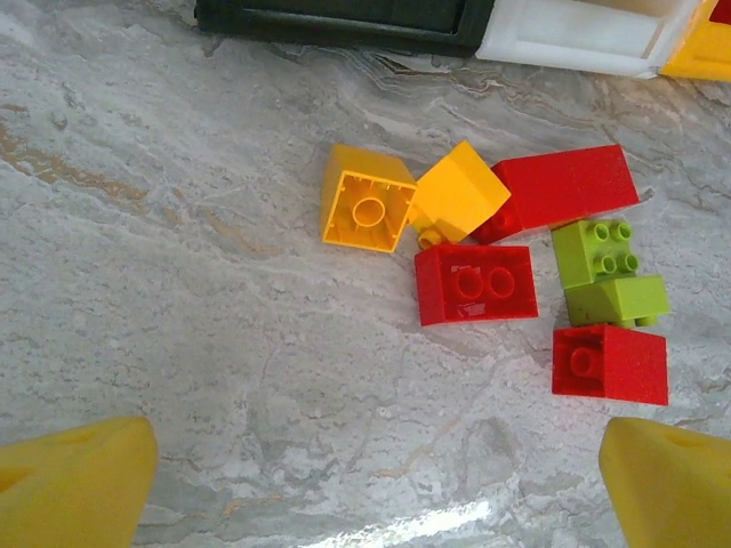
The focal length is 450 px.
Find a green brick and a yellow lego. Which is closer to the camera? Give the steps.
Green brick: at (592, 248), depth ≈ 21.7 cm
Yellow lego: at (369, 187), depth ≈ 17.6 cm
Comparison: 17.6 < 21.7
Closer to the camera: yellow lego
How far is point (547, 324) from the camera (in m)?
0.224
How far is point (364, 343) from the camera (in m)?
0.187
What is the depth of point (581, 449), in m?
0.216
